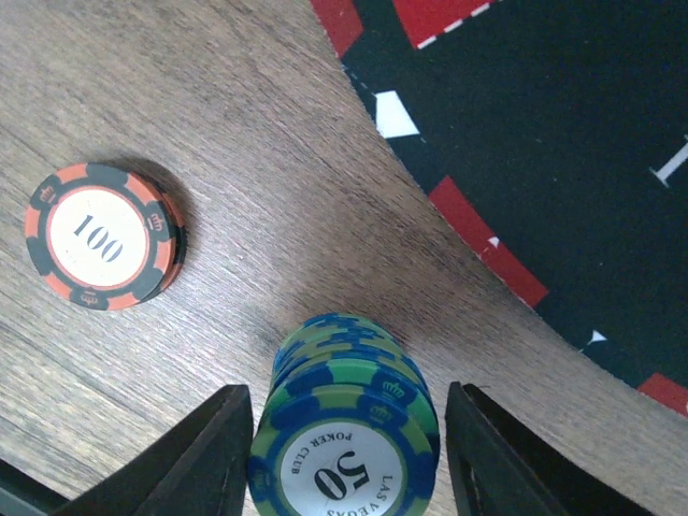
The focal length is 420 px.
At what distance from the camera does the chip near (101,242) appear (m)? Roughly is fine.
around 0.11 m

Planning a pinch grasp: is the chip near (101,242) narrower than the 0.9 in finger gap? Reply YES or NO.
NO

